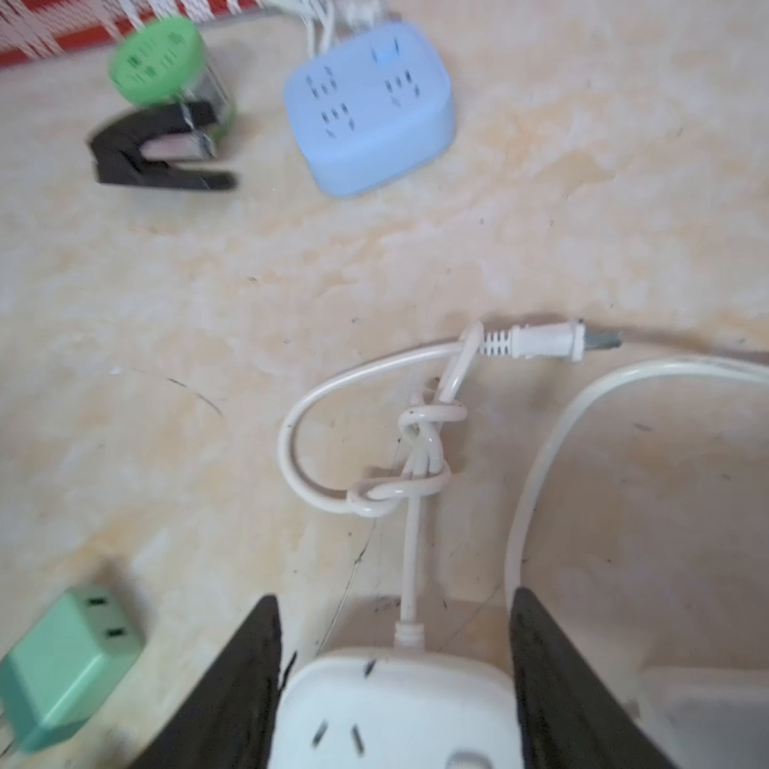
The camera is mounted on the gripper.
1. In Hebrew reading order, which of the white socket block at (400, 712) or the black stapler would be read first?
The white socket block
2. To increase the gap between the white socket block at (400, 712) and the round green socket by moving only the white socket block at (400, 712), do I sweep it left or right in the image?
Right
3. Reading the photo left to right like a line of English text, do you come to the round green socket before or after the photo's centre?
Before
4. To start with the rightmost of the two items in the image, which should the arm pick up, the black stapler or the blue socket block at (370, 106)?
The blue socket block
5. If a horizontal line swept up the image from its bottom edge, which would it touch first, the white socket block at (400, 712) or the round green socket?
The white socket block
